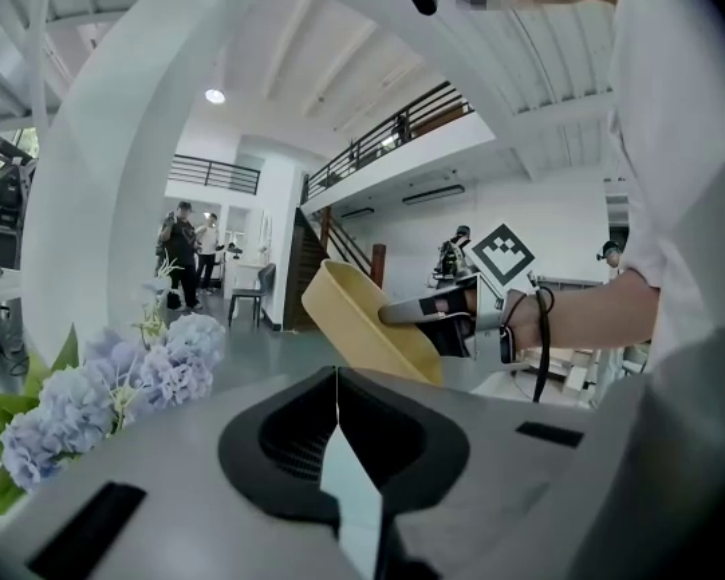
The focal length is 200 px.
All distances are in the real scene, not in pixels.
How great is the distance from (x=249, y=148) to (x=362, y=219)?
3738 mm

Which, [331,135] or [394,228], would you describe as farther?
[331,135]

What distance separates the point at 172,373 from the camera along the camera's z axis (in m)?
0.082

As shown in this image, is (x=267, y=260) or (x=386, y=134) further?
(x=386, y=134)

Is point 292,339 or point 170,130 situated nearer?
point 170,130

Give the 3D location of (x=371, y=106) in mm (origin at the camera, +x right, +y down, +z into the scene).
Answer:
(354, -4429, 3809)

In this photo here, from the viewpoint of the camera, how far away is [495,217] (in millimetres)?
2731

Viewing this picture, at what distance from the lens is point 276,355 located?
1757 mm

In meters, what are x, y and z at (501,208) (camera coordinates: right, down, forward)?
(2.132, -1.174, 2.643)

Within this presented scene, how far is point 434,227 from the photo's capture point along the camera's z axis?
3.435 meters

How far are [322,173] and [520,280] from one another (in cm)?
586.5

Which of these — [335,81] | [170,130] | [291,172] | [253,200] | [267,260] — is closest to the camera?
[170,130]

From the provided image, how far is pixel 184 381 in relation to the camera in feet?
0.284

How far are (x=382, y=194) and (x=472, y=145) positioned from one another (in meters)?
2.184

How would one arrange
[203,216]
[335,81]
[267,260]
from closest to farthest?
[267,260], [335,81], [203,216]

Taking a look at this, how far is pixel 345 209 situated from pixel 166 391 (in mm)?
5122

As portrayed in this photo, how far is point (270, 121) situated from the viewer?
13.204 feet

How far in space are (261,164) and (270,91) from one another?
77.56 inches

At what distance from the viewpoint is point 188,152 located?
3.186 m

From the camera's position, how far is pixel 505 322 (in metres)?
0.198

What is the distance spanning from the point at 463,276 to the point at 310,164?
6312mm

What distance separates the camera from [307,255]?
3.640 metres

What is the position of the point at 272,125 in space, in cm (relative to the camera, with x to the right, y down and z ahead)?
(-234.7, -447.0, 411.0)
